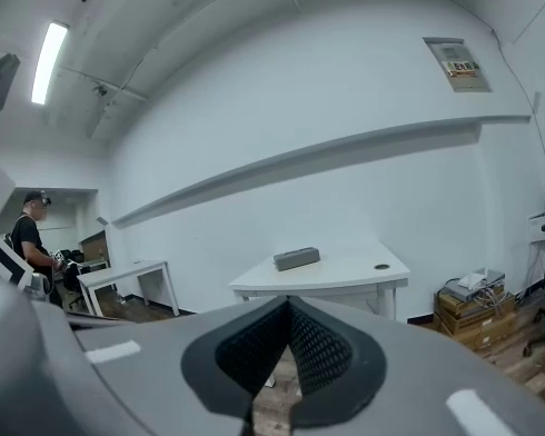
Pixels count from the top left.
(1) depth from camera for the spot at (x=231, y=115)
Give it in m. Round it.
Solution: 1.32 metres
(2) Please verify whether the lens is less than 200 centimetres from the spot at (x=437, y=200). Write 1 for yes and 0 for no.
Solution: 1
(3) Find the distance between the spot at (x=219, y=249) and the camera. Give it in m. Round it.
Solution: 1.64 metres
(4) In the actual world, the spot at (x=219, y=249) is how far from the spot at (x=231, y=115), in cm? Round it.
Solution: 126 centimetres
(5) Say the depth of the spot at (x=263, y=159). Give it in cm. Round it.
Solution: 122 centimetres
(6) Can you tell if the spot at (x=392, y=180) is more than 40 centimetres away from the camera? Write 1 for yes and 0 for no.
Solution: 1
